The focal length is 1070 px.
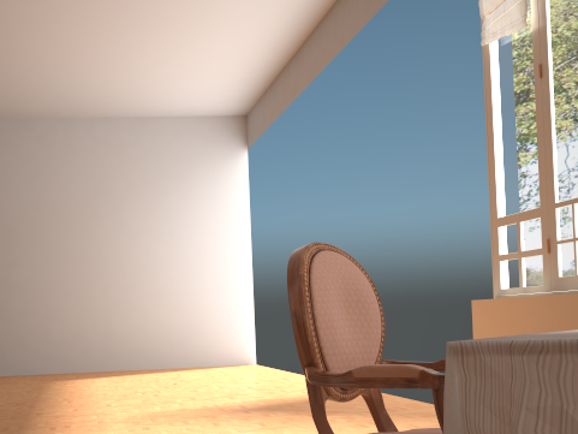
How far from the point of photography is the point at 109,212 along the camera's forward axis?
54.8ft

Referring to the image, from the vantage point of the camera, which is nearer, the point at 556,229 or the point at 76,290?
the point at 556,229

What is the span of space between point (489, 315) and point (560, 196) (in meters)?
0.97

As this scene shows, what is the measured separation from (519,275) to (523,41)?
1395 millimetres

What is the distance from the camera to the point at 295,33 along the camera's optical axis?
12471mm

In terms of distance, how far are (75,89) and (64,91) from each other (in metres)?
0.21

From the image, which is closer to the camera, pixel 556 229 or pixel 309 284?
pixel 309 284

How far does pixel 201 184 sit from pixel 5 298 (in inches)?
140

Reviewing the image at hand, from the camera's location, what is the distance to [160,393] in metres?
10.9

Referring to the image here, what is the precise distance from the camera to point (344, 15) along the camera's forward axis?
36.1 feet

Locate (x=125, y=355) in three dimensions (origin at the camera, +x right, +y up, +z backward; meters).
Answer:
(-2.57, -2.17, -16.52)

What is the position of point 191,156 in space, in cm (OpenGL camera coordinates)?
(-156, 95, -1703)

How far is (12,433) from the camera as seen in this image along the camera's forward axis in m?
7.31

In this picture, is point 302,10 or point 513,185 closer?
point 513,185

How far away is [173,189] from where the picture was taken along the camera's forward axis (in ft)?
55.5

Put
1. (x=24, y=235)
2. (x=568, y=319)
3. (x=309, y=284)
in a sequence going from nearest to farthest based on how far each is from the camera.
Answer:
(x=309, y=284) < (x=568, y=319) < (x=24, y=235)

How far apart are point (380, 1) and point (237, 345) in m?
8.32

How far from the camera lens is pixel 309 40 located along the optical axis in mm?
12606

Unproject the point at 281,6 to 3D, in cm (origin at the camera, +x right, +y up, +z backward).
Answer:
(-8, 220, -1140)

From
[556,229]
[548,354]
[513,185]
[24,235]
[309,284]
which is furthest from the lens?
[24,235]

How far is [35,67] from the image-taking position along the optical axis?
44.1ft

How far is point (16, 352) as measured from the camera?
16.2 meters

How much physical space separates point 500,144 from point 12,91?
9485mm
